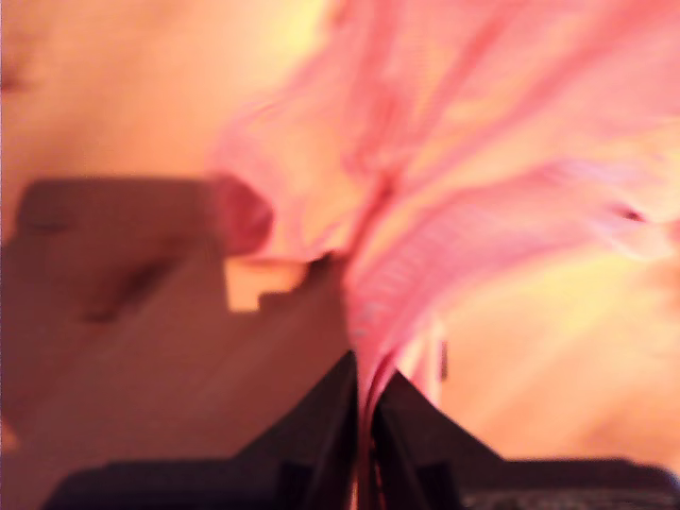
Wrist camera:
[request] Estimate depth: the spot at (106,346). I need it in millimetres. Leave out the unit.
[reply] 197
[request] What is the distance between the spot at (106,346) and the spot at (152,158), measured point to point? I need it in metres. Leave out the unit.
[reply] 0.079
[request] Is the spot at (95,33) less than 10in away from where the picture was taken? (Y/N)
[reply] Y.
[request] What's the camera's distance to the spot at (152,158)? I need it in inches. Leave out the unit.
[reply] 7.2
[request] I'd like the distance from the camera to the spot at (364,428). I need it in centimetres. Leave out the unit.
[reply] 10.8
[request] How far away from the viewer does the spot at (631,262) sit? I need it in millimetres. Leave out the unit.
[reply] 198
